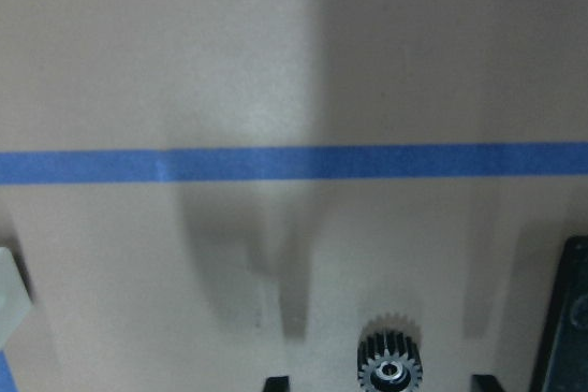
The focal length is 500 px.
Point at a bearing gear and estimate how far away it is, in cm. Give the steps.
Location: (388, 363)
Edges: (358, 364), (421, 364)
Size in pixels = 421 − 358 = 63 px
True size ≈ 2.1 cm
Distance = focal length × true size / size in pixels = 500 × 2.1 / 63 = 16.7 cm
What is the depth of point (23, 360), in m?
0.172
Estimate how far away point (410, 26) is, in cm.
13.0
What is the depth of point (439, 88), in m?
0.136
